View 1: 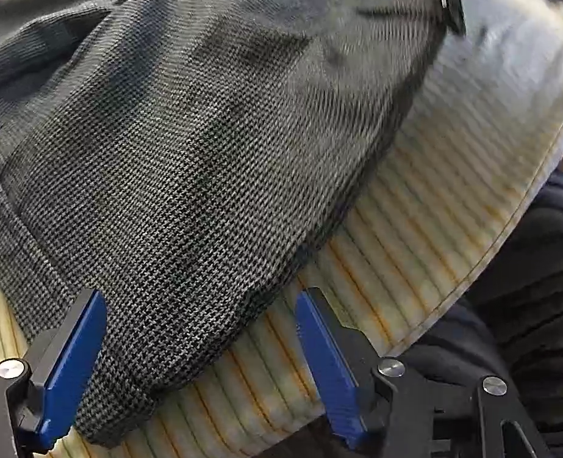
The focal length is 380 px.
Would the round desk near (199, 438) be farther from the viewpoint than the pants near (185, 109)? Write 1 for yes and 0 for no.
0
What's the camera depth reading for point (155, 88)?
About 17.5 cm.
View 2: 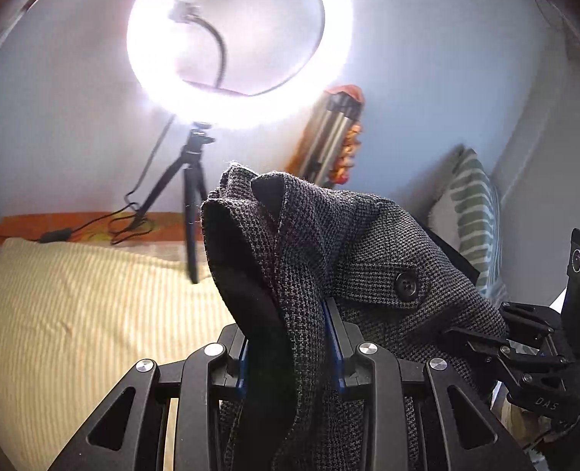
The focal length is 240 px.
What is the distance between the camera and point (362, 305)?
About 12.4 cm.
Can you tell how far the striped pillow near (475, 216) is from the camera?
About 56.8 cm.
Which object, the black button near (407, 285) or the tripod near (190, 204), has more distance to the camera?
The tripod.
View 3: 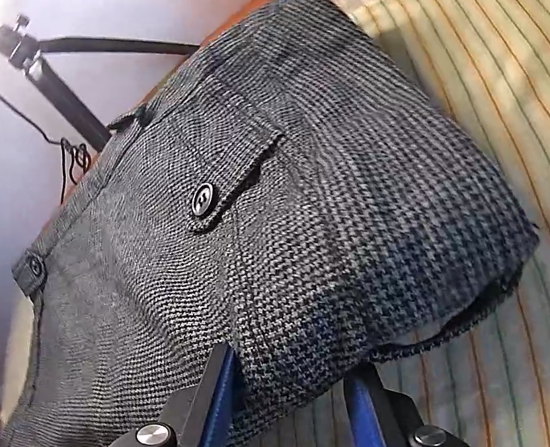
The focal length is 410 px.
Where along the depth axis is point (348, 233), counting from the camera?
About 10.7 cm.
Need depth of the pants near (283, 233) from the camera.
About 12.2 cm.
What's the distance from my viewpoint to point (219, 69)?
About 23.4 cm.
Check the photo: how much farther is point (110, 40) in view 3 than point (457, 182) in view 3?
About 25.4 cm.
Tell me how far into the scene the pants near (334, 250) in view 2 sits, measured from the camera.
About 13.0 cm.
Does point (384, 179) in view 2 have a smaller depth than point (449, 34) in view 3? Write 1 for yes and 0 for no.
0
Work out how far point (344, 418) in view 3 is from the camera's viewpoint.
About 14.4 cm.
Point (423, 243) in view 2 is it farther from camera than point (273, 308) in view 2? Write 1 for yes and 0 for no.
1
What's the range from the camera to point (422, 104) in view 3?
About 13.1 cm.
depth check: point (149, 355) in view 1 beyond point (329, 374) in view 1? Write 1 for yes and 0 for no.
1
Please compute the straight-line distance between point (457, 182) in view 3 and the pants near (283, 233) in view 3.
About 5.2 cm.
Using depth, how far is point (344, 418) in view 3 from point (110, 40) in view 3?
About 38.2 cm.
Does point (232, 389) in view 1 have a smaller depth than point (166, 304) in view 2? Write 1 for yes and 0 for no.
1
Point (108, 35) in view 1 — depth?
About 18.3 cm.
